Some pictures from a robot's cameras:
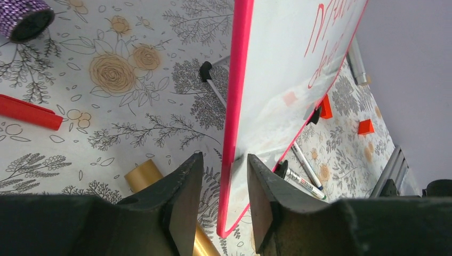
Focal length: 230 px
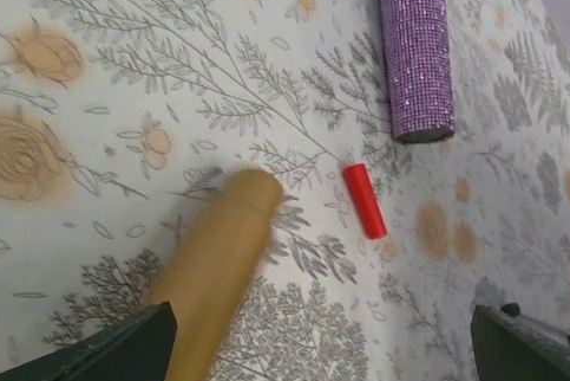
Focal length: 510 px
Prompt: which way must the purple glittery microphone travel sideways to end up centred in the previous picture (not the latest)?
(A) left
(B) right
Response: B

